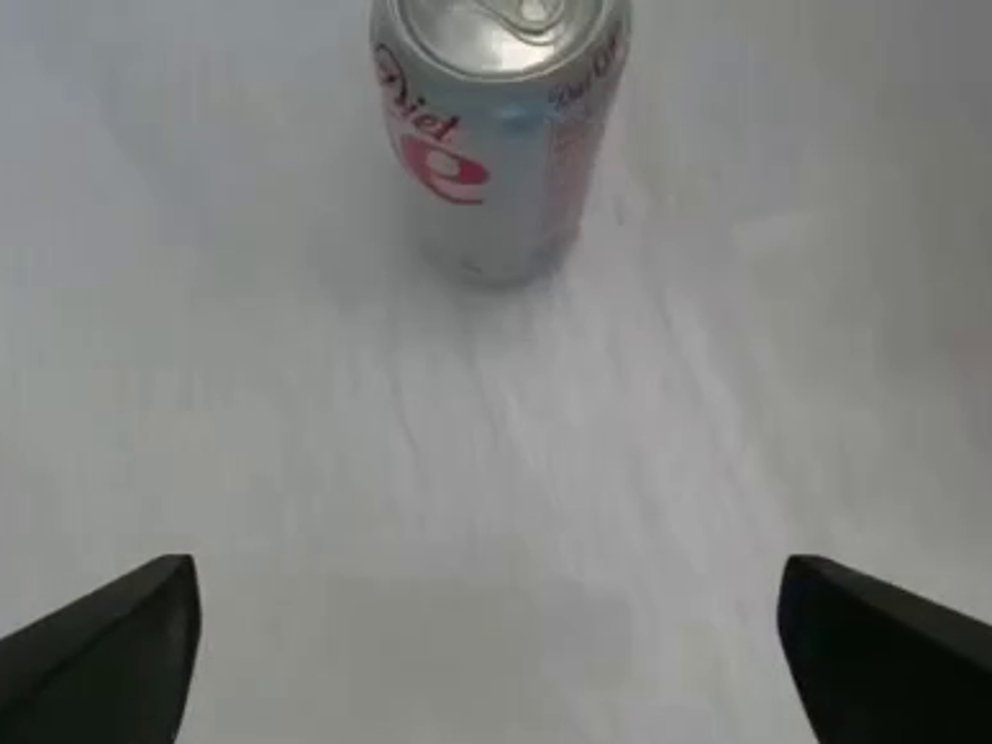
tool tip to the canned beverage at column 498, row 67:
14.1cm
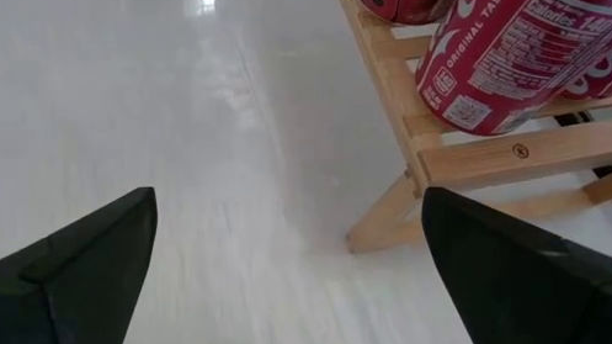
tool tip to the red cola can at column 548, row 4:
12.2cm
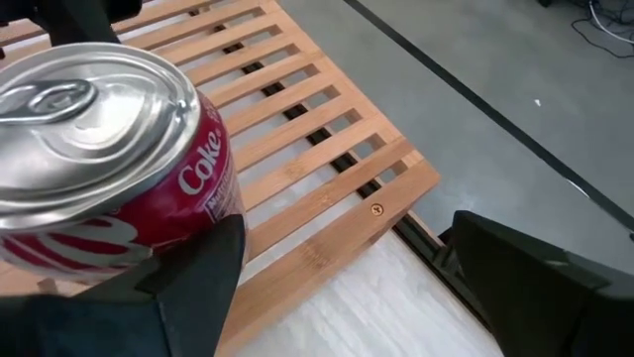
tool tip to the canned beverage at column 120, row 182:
6.8cm
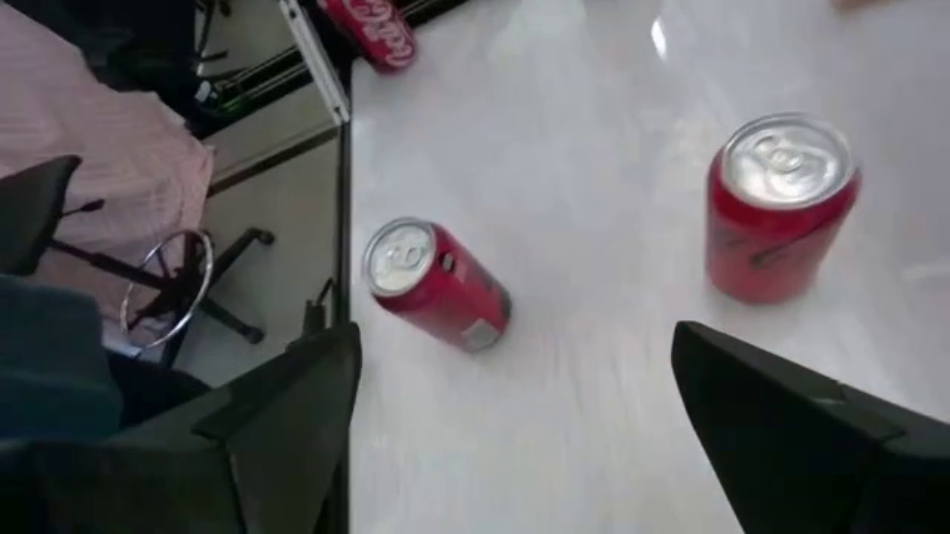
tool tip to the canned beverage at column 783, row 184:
18.1cm
